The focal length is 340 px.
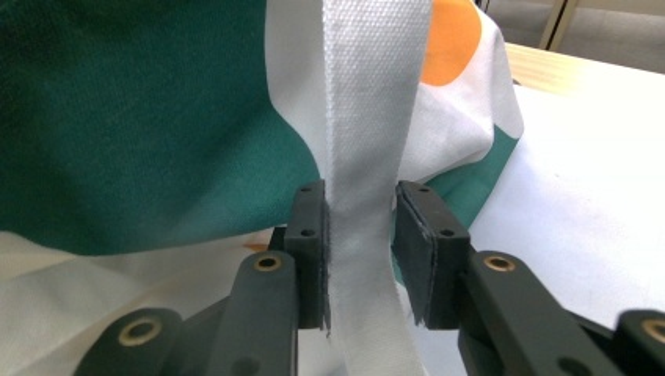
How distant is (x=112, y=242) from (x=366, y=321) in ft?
0.280

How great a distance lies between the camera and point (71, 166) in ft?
0.302

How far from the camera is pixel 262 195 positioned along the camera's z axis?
0.397ft

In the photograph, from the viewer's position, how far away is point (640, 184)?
0.711ft

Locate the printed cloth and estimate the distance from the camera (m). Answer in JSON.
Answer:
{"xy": [143, 118], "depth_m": 0.097}

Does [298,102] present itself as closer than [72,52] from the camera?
No

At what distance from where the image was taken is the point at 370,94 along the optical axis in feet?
0.269

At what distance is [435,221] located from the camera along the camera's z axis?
0.080m

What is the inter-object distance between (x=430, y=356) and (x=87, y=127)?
0.576 feet

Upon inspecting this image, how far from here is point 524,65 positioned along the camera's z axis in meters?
0.341

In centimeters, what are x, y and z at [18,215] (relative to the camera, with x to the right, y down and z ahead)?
(-9.0, 0.8, 9.7)

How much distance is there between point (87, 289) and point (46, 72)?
7.3cm

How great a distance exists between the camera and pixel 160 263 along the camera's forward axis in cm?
14.4

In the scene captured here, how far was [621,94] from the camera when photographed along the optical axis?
29.6cm

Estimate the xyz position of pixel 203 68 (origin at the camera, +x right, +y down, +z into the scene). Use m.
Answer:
(-0.039, -0.037, 0.104)

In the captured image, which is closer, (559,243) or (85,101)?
(85,101)

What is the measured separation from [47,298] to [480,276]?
0.389 ft
